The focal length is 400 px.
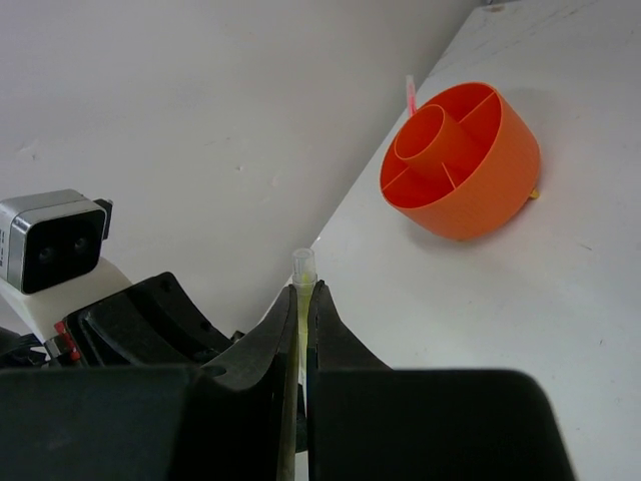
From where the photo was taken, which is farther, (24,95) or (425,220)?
(24,95)

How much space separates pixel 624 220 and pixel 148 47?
58.8cm

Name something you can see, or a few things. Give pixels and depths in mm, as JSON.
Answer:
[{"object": "pink pen", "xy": [410, 92], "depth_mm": 437}]

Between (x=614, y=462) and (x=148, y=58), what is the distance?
0.655m

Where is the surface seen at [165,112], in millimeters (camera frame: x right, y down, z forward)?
(-230, -191, 576)

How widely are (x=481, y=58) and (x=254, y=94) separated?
33.4 centimetres

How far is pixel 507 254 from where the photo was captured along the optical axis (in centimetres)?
39.0

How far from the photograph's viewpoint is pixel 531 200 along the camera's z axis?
394mm

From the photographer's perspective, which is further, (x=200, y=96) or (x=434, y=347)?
(x=200, y=96)

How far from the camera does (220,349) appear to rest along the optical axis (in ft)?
0.691

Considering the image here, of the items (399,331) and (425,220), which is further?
(399,331)

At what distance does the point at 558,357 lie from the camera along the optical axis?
1.029 ft

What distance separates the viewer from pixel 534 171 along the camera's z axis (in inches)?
14.40

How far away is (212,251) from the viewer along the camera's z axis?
683mm

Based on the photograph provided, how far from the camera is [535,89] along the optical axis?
0.453m

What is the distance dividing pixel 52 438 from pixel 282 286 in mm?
727

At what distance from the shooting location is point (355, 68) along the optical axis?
634 millimetres

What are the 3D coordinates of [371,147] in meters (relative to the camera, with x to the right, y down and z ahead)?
(0.085, -0.167, 0.696)
